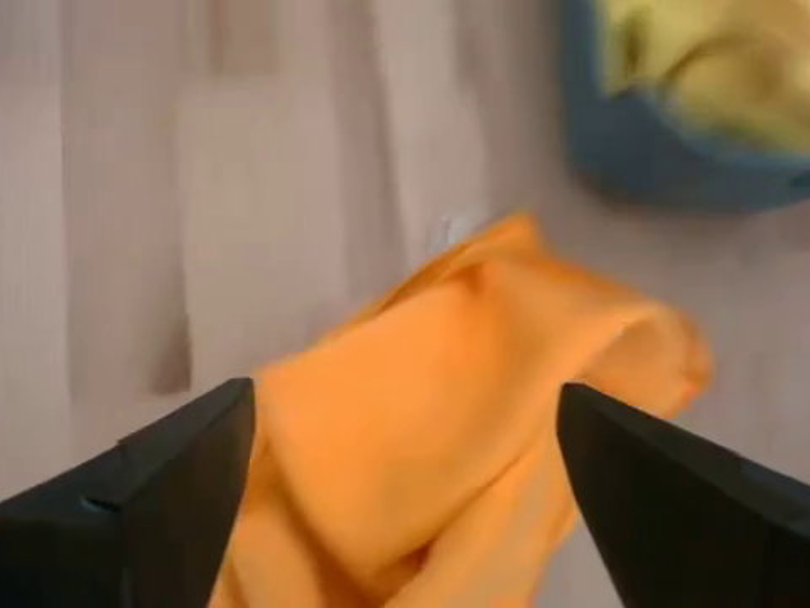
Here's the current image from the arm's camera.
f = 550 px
The side offset from the fingertips to the towel @ 442,421 works out to 1.6 cm to the right.
The gripper's remaining advance to be level with the towel @ 442,421 is 6.2 cm.
